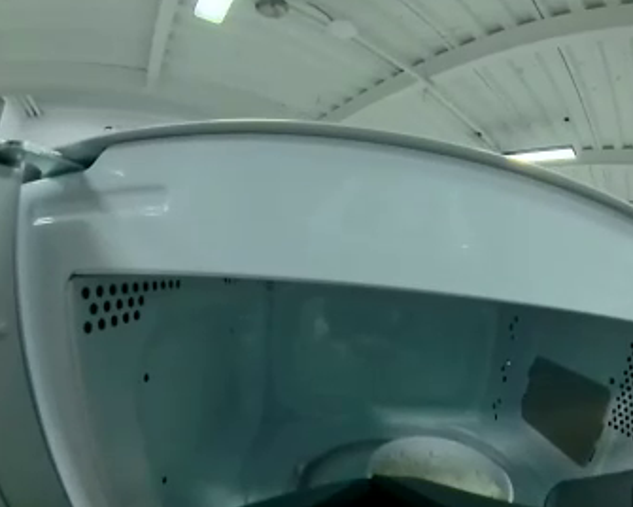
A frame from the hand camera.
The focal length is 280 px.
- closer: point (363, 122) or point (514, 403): point (514, 403)
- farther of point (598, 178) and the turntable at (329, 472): point (598, 178)
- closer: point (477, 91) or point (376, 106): point (477, 91)
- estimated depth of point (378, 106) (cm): 289
